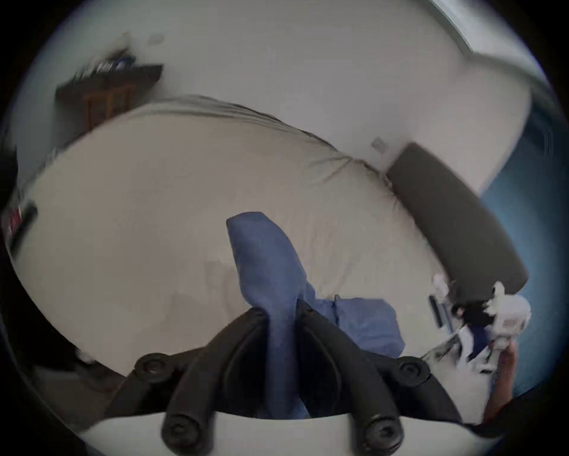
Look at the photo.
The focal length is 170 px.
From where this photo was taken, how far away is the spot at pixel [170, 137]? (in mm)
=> Somewhere near 488 millimeters.
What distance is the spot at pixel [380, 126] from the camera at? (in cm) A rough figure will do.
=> Roughly 114 centimeters from the viewpoint.
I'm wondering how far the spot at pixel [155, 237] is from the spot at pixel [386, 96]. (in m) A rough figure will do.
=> Somewhere around 1.67 meters.
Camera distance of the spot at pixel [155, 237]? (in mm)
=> 268 millimeters, roughly.
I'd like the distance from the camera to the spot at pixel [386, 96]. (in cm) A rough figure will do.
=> The camera is 94 centimeters from the spot at pixel [386, 96].
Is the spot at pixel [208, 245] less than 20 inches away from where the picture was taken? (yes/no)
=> yes
